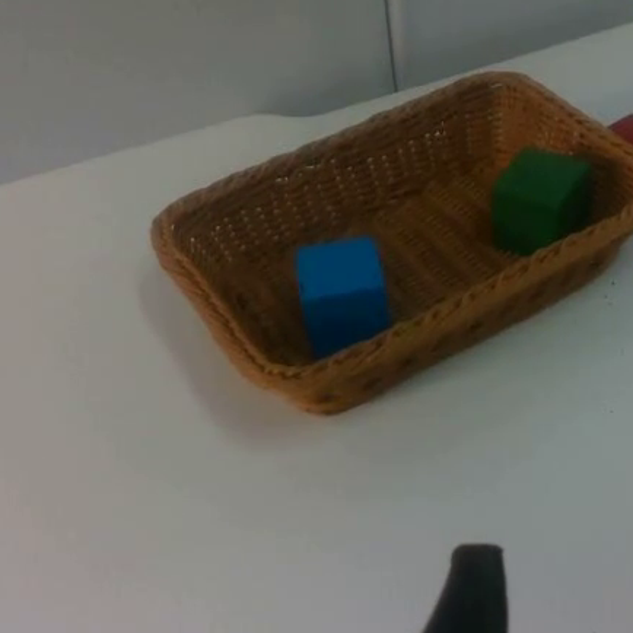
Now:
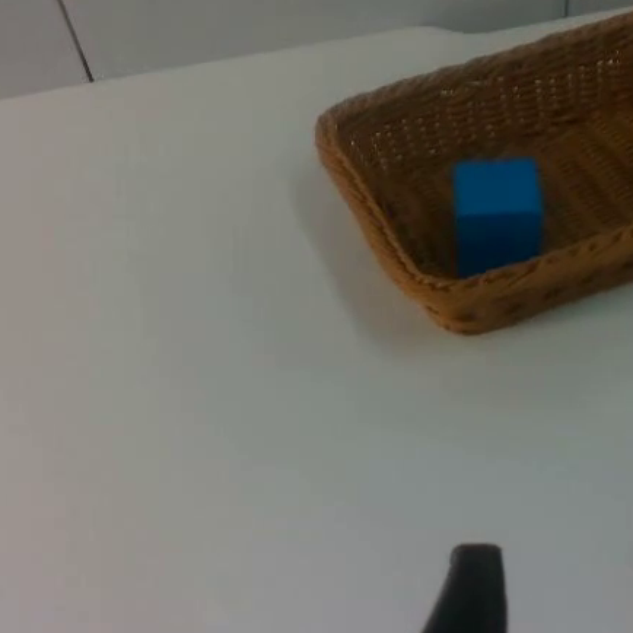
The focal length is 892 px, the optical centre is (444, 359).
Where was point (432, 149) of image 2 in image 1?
[275, 236]
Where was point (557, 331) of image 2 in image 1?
[418, 399]
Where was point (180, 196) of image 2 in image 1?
[21, 313]
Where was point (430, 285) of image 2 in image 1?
[281, 374]
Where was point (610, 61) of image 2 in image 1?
[437, 133]
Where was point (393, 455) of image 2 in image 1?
[266, 550]
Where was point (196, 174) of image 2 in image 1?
[36, 289]
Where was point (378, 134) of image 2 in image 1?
[218, 228]
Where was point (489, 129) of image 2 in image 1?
[329, 209]
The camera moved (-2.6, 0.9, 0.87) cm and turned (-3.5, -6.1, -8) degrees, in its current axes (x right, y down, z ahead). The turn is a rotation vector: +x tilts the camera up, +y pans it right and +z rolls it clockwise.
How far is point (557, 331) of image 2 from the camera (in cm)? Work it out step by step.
In image 1: (418, 399)
Lens distortion: small
Corrected for the turn = (418, 399) rotated by (3.5, 6.1, 8) degrees = (511, 347)
Disparity in x = 511 - 557 = -46 px
Pixels from centre = 511 - 444 = 67 px
Depth = (focal length × move right - pixels from centre × move ahead) / disparity = (892 × (-2.6) - 67 × 0.87) / (-46) = (-2319.2 - 58.29) / (-46) = -2377.49 / (-46) = 51.7 cm
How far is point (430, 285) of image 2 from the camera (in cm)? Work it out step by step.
In image 1: (281, 374)
Lens distortion: small
Corrected for the turn = (281, 374) rotated by (3.5, 6.1, 8) degrees = (380, 304)
Disparity in x = 380 - 430 = -50 px
Pixels from centre = 380 - 444 = -64 px
Depth = (focal length × move right - pixels from centre × move ahead) / disparity = (892 × (-2.6) - (-64) × 0.87) / (-50) = (-2319.2 - (-55.68)) / (-50) = -2263.52 / (-50) = 45.3 cm
